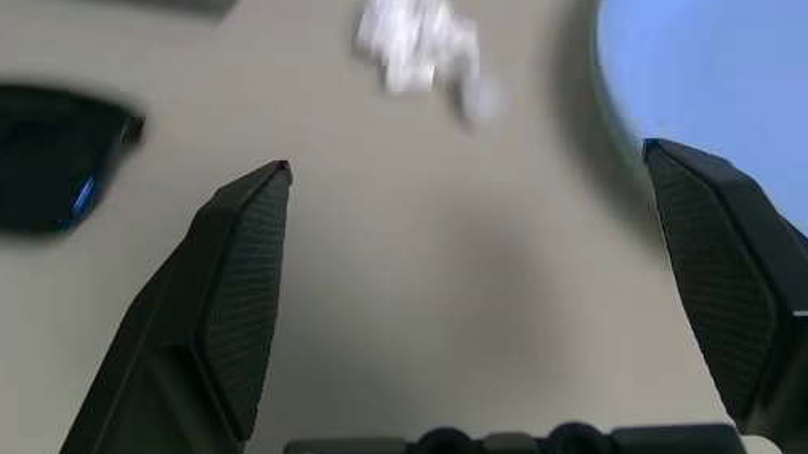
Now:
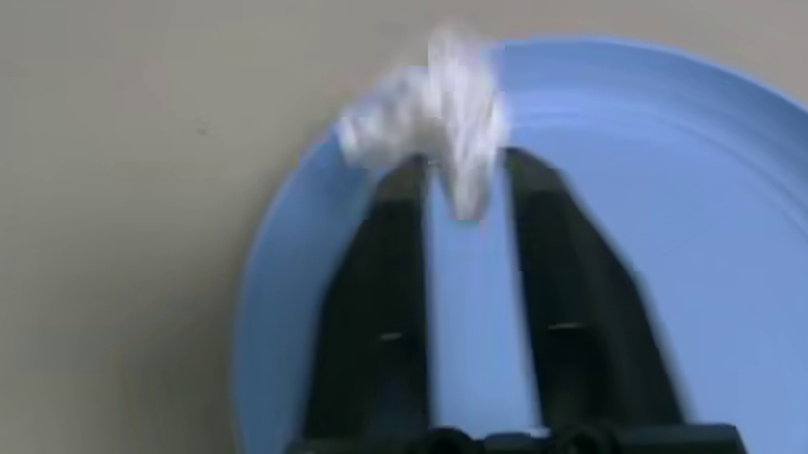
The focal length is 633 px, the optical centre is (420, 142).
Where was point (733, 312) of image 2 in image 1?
out of view
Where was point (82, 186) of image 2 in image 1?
out of view
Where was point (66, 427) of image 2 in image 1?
[456, 120]
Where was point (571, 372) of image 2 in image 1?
on the gripper
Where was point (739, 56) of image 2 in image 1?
out of view
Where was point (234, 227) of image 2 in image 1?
[567, 13]
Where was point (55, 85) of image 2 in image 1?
out of view
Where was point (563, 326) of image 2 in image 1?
on the gripper
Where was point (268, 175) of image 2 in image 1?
out of view
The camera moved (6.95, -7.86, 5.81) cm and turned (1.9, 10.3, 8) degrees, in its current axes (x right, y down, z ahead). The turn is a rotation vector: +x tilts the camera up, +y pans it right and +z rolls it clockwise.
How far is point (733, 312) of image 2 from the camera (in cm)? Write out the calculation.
In image 1: out of view, so can't triangulate
Depth ≈ 18.6 cm
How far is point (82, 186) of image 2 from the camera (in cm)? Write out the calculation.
In image 1: out of view, so can't triangulate
Depth ≈ 22.3 cm
